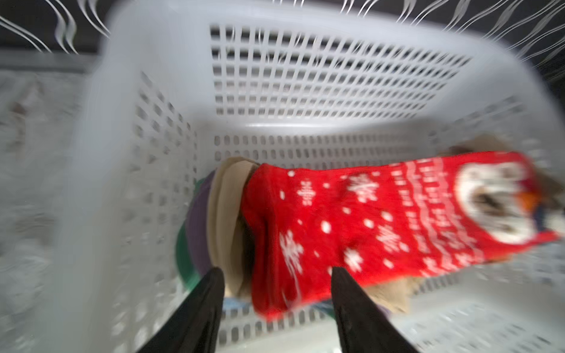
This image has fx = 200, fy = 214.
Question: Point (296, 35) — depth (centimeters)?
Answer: About 14.2 cm

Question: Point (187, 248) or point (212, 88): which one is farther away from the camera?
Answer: Point (212, 88)

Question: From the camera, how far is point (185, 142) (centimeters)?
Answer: About 16.1 cm

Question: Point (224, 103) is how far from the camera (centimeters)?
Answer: About 18.3 cm

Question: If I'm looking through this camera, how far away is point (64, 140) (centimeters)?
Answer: About 17.0 cm

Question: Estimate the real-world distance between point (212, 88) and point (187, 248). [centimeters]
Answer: About 11.8 cm

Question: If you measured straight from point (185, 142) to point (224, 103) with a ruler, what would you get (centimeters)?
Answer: About 5.0 cm

